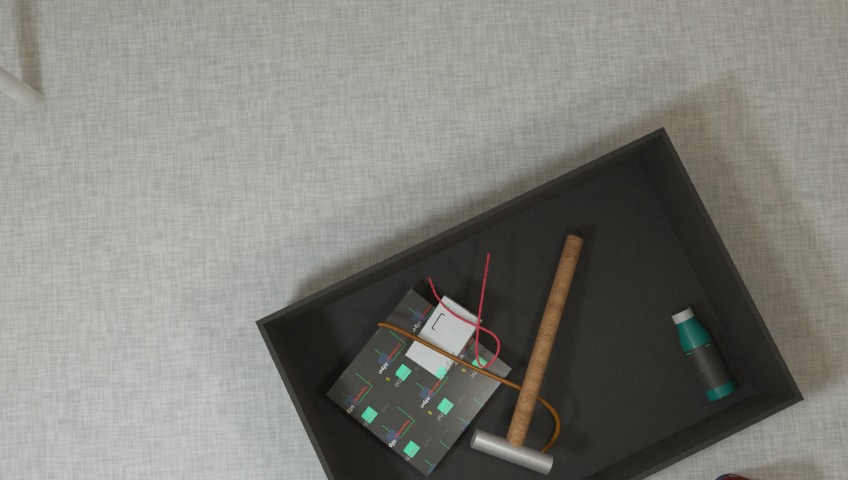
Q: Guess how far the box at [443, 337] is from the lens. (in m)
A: 1.48 metres.
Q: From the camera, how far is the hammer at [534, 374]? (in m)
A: 1.46 metres.
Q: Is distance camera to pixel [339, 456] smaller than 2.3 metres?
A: Yes.
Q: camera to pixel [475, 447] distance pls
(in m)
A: 1.42 metres.
